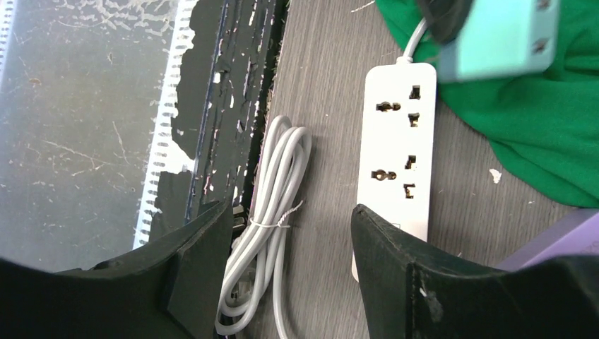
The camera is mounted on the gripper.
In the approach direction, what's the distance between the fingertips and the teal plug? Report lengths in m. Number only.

0.051

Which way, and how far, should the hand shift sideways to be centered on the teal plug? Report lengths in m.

right by 0.098

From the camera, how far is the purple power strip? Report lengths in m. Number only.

0.173

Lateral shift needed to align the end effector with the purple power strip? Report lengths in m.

right by 0.161

